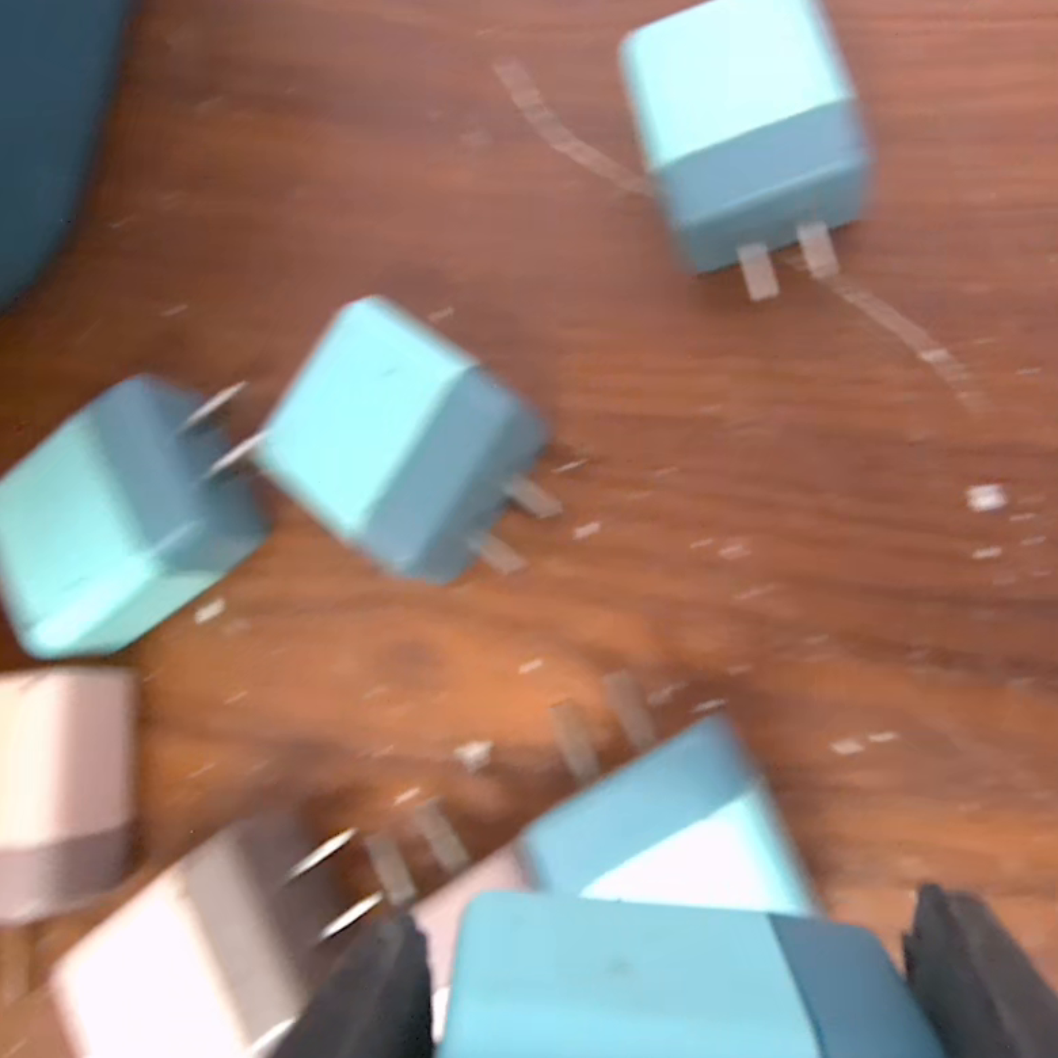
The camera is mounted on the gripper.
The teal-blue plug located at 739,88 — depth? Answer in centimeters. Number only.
19.4
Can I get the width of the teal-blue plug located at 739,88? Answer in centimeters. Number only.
4.5
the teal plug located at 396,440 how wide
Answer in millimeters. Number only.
52
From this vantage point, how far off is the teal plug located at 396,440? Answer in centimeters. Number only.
19.4
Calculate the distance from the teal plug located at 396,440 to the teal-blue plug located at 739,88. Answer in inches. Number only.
4.0
